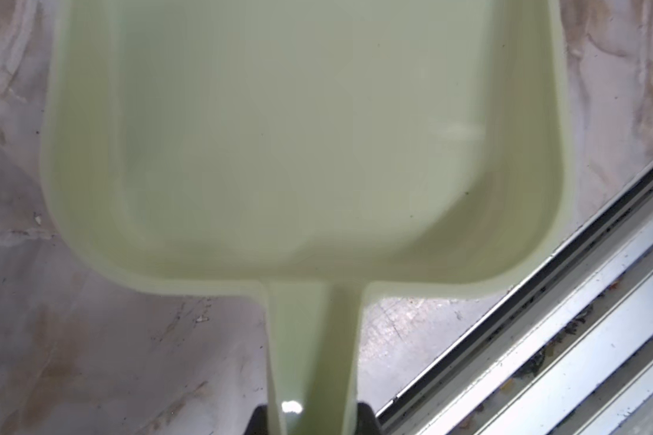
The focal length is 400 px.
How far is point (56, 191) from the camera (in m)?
0.084
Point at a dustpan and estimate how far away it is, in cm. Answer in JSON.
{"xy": [301, 78], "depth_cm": 11.3}
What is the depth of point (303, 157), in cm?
11.1
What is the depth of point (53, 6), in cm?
17.4
